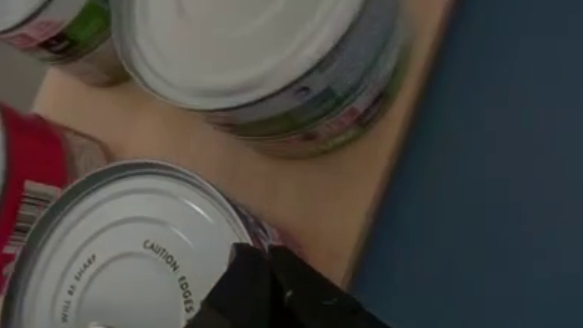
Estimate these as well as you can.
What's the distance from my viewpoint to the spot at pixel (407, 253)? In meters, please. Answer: 0.207
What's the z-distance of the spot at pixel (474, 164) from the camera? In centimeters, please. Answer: 20.6
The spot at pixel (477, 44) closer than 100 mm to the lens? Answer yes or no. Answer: No.
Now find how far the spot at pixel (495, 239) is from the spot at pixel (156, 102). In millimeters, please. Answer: 155
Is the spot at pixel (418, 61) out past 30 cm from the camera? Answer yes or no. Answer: No.
